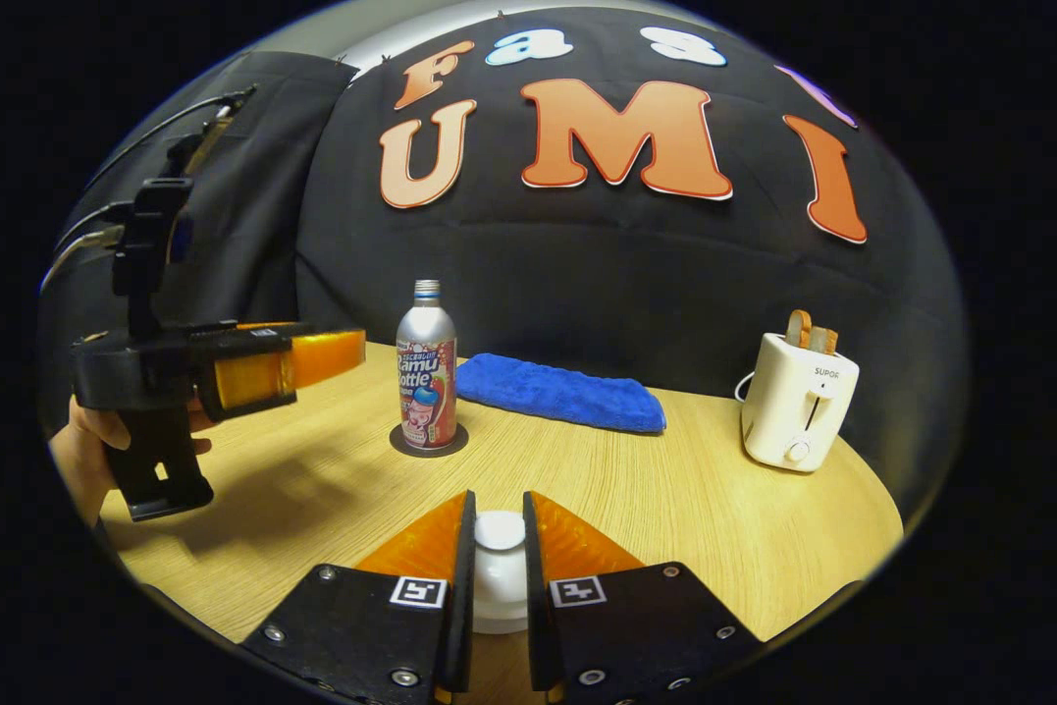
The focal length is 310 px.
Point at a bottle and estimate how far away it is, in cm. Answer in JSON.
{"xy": [427, 368], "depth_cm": 30.4}
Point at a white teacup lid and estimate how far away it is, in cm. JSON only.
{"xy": [500, 574], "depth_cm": 9.3}
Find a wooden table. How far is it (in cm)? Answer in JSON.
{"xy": [669, 511], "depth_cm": 22.7}
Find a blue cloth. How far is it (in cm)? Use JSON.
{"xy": [561, 393], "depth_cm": 47.1}
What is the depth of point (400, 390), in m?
0.321
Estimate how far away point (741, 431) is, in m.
0.361
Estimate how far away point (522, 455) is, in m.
0.339
